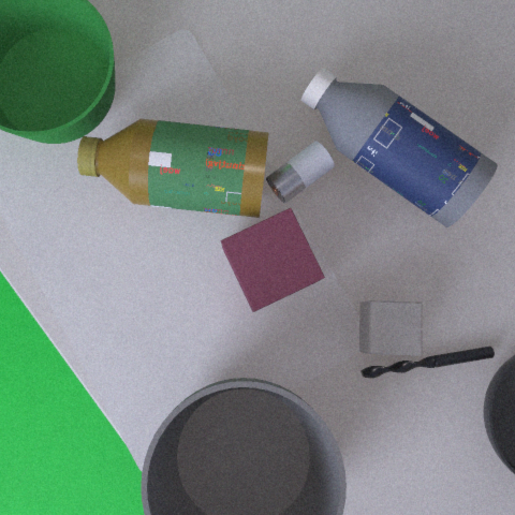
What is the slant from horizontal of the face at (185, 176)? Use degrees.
25
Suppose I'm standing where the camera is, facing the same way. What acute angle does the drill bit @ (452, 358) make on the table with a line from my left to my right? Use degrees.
10
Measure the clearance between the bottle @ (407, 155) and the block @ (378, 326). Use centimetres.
6.3
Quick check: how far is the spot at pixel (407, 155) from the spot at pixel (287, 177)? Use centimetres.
9.2
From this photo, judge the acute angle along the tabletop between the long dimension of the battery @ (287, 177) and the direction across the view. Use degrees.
37
